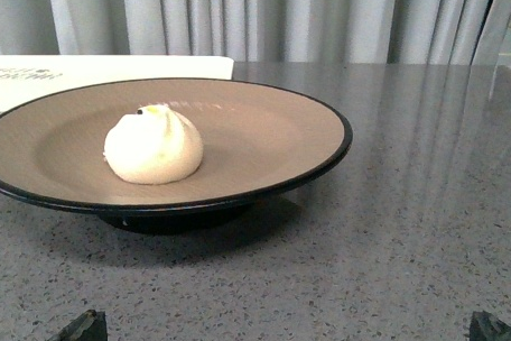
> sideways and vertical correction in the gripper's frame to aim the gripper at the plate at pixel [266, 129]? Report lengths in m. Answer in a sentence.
You'd move 0.008 m right and 0.033 m down.
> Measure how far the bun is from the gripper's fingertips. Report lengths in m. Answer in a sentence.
The gap is 0.169 m.
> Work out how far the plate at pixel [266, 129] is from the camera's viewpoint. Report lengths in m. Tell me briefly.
0.322 m, roughly.
